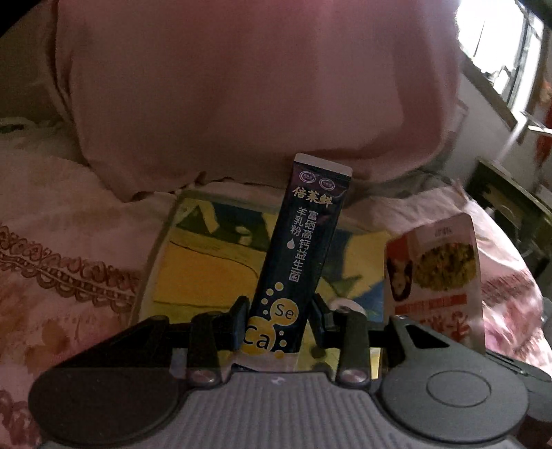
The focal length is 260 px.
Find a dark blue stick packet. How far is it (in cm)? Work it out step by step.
Location: (304, 249)
Edge pixels: (267, 251), (322, 267)
Apparent size = sqrt((322 - 267)^2 + (267 - 251)^2) = 57 px
Real size ≈ 3.5 cm
Depth = focal length * real size / apparent size = 260 * 3.5 / 57 = 16.0 cm
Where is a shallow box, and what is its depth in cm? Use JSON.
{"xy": [193, 276], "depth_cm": 27.0}
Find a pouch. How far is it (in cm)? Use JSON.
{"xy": [438, 276], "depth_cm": 17.8}
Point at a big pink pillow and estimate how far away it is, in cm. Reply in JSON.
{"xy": [242, 86], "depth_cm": 41.0}
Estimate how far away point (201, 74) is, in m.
0.386
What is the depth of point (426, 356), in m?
0.062
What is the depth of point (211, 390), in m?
0.055
